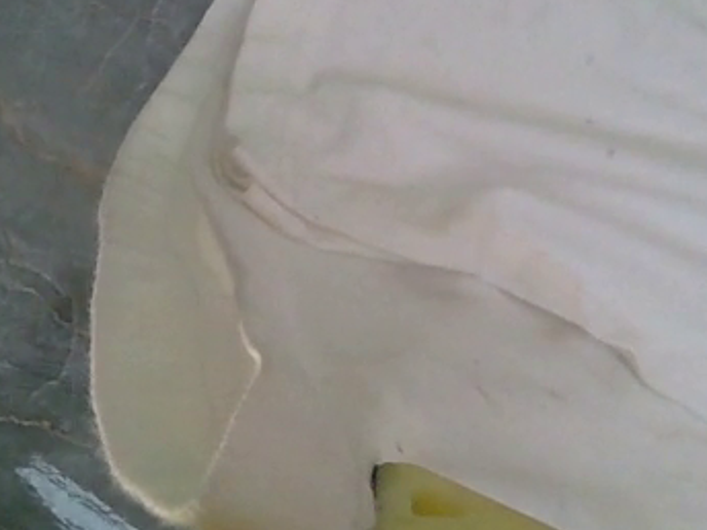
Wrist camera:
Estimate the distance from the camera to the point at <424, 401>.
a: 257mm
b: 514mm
a: 257mm
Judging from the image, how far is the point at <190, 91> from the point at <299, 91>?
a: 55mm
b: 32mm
b: 32mm
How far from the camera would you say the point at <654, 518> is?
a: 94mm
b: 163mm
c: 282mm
c: 282mm
